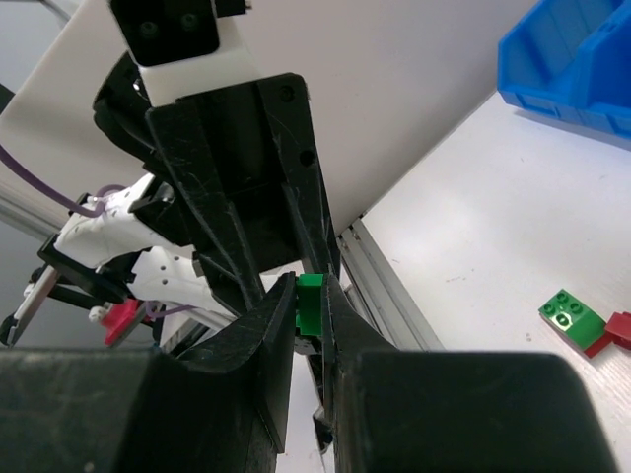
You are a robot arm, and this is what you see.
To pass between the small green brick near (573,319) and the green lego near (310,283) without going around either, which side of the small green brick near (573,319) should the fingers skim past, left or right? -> left
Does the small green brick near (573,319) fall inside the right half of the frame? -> yes
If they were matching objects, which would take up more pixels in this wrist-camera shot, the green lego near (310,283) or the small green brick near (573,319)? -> the green lego
